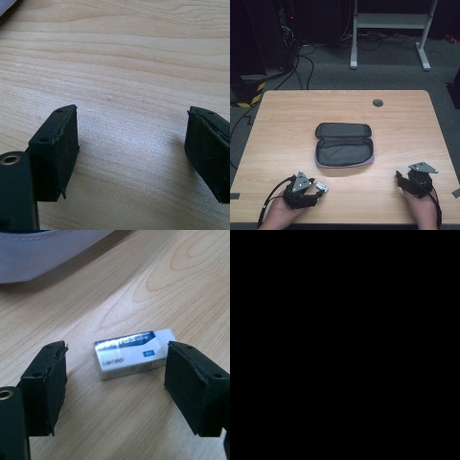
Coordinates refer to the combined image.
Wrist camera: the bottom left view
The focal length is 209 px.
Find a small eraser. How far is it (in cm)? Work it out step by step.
Location: (134, 353)
Edges: (133, 335), (140, 371)
Size in pixels = √((140 − 133)² + (371 − 335)²) = 37 px
Real size ≈ 2.0 cm
Distance from the camera = focal length × real size ÷ size in pixels = 209 × 2.0 ÷ 37 = 11.3 cm
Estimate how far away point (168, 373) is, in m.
0.093
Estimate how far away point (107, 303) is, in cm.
13.7
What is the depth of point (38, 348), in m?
0.119
